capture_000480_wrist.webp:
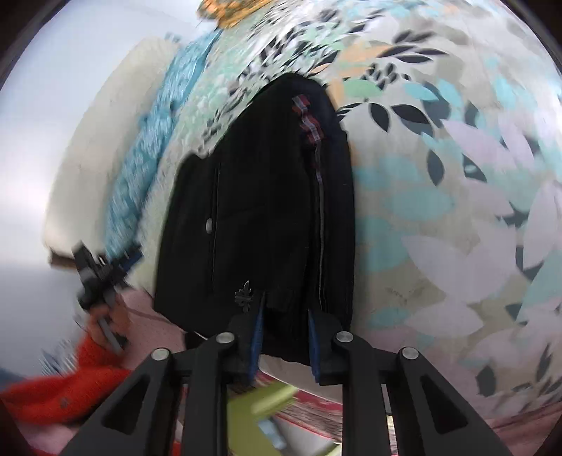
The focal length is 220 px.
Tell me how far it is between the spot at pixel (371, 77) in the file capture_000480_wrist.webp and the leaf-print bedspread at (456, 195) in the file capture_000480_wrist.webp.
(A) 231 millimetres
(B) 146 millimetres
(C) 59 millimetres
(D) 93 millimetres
(B)
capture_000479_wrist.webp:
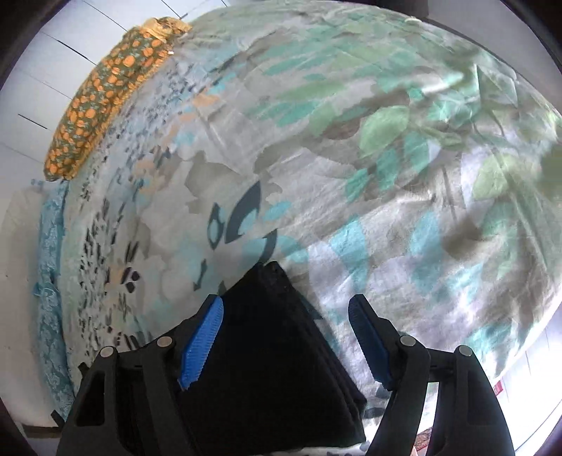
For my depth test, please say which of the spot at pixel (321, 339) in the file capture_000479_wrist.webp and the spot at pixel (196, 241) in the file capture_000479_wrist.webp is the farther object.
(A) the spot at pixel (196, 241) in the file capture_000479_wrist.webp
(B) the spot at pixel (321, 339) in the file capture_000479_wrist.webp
(A)
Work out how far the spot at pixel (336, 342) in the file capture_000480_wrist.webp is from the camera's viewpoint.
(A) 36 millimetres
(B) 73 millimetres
(B)
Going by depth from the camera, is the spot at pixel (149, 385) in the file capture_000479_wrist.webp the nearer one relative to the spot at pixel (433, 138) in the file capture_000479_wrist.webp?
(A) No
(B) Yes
(B)
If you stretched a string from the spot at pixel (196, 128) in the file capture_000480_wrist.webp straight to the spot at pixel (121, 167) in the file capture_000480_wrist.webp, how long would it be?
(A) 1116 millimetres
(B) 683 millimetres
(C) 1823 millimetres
(B)
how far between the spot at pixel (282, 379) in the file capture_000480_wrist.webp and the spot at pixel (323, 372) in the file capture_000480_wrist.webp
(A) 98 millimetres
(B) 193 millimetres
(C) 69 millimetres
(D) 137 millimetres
(D)
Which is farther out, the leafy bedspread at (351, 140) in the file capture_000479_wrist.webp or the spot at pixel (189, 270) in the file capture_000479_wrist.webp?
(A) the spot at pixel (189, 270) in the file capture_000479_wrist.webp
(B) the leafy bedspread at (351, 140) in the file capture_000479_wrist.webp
(A)
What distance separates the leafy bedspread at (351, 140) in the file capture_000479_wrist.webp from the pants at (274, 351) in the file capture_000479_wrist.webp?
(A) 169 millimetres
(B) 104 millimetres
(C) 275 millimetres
(A)
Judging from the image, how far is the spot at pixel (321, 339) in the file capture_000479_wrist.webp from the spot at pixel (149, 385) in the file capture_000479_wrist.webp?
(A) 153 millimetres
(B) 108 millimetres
(B)
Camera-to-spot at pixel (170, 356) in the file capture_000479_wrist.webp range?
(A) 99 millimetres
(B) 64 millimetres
(B)
